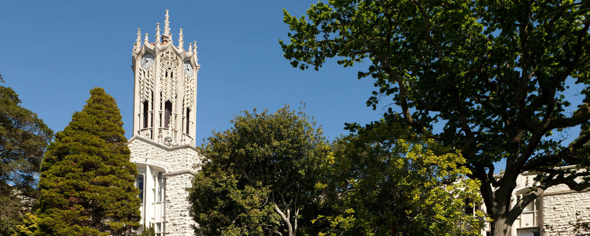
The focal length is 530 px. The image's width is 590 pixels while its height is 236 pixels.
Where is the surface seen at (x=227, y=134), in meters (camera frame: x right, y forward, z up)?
(-2.96, 23.16, -0.74)

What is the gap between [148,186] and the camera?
31836 millimetres

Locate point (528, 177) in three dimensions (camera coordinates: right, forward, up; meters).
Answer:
(11.99, 26.84, -3.05)

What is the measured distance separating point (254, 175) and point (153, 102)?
31.6m

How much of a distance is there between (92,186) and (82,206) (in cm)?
105

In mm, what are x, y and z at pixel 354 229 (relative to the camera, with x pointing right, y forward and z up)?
(2187, 19364, -4128)

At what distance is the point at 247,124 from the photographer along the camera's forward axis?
22.6 m

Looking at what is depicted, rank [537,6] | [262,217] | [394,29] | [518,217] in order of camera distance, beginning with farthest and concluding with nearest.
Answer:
[518,217] → [262,217] → [394,29] → [537,6]

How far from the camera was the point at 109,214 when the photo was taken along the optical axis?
26244mm

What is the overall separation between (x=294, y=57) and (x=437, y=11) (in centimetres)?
480

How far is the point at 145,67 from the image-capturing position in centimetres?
5300

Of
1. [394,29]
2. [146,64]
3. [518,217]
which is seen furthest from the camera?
[146,64]

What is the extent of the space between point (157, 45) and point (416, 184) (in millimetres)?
40812

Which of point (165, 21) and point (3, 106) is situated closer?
point (3, 106)

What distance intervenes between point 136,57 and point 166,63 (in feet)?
10.4

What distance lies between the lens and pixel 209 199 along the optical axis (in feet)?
73.2

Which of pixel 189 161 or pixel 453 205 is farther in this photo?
pixel 189 161

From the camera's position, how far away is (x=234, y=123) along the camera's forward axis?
23066mm

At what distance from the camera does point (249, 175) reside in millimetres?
22862

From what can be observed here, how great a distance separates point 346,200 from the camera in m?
19.1

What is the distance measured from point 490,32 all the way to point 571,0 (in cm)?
315

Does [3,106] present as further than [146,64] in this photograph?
No

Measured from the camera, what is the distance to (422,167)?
17565 millimetres
